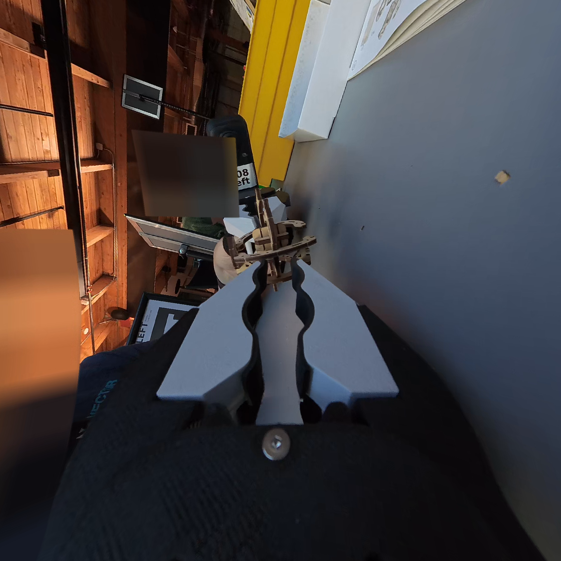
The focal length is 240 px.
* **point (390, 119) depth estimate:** 13.7 centimeters
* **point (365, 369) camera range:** 7.0 centimeters
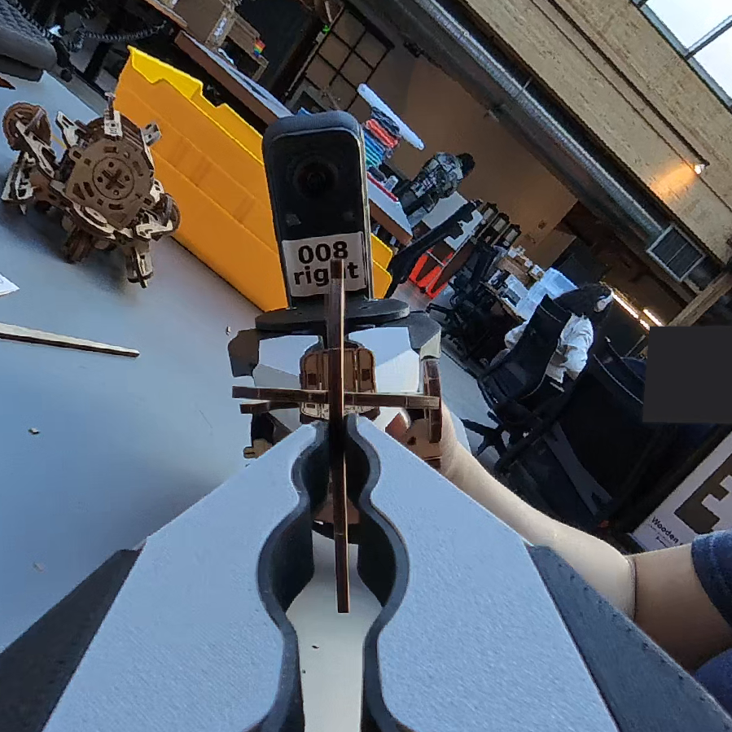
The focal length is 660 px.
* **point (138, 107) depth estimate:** 58.7 centimeters
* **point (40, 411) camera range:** 27.9 centimeters
